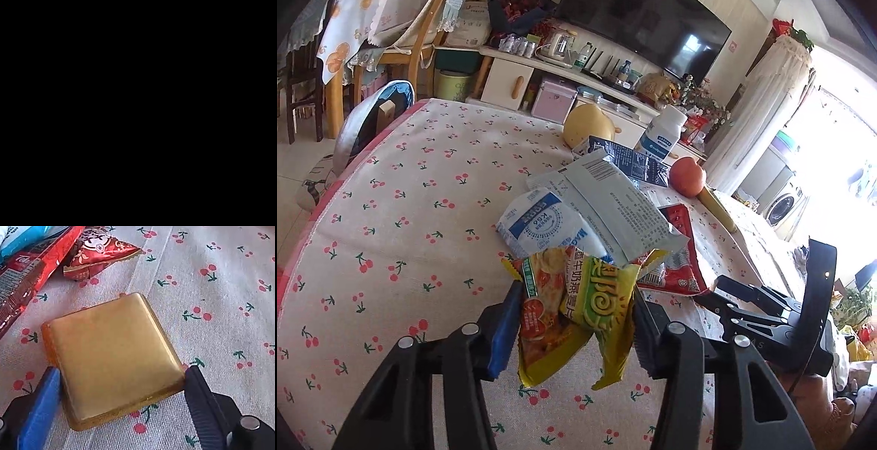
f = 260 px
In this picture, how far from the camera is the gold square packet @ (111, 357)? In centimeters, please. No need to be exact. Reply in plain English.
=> The gold square packet @ (111, 357) is at a depth of 12cm.
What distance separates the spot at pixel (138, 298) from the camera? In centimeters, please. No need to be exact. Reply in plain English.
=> The depth of the spot at pixel (138, 298) is 14cm.
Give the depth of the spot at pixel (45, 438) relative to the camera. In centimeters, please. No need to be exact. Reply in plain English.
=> From the lens, the spot at pixel (45, 438) is about 9cm away.
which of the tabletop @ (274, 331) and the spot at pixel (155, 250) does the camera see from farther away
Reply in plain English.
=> Looking at the tabletop @ (274, 331) and the spot at pixel (155, 250), the one further back is the spot at pixel (155, 250).
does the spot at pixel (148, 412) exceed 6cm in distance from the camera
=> yes
